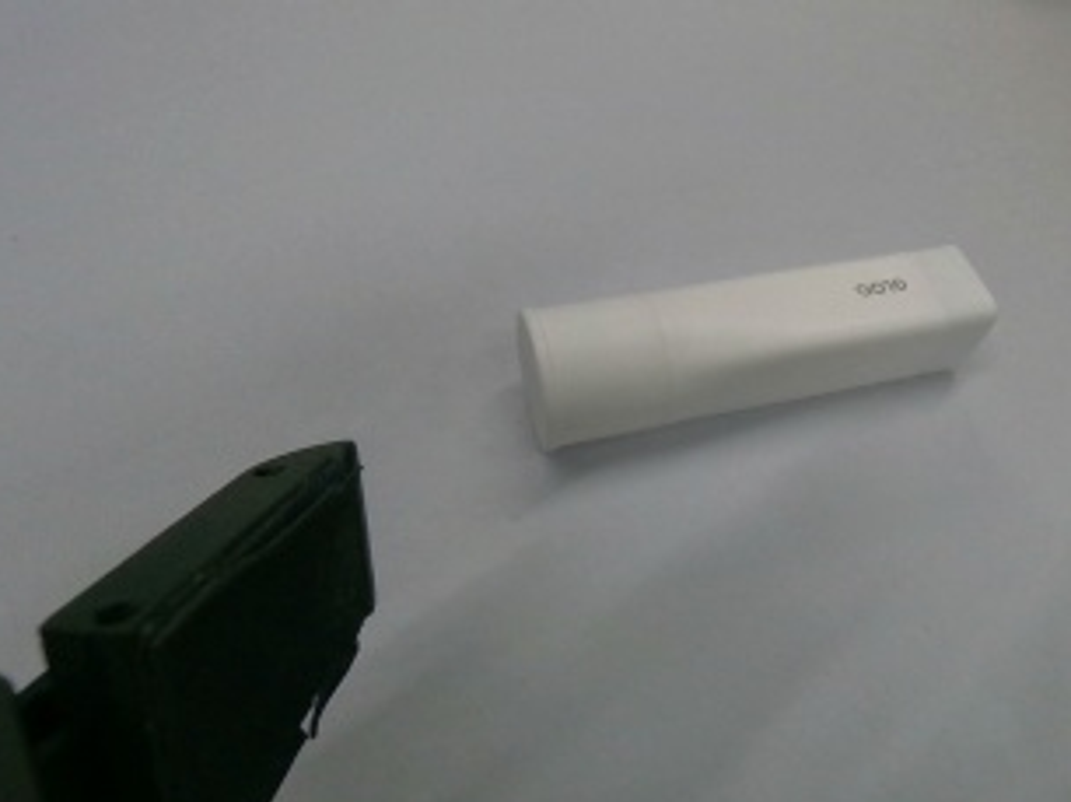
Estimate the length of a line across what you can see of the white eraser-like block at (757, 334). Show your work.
True span ≈ 2.3 cm
Edges: (746, 279), (771, 399)
Apparent span = √((771 − 746)² + (399 − 279)²) = 123 px
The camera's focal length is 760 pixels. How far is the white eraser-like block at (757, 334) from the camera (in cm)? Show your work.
Distance = focal length × true span / apparent span = 760 × 2.3 / 123 = 14.2 cm
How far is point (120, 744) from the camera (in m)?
0.06
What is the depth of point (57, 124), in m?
0.17
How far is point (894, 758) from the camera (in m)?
0.12
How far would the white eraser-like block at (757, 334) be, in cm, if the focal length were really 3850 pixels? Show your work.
Distance = focal length × true span / apparent span = 3850 × 2.3 / 123 = 72.0 cm
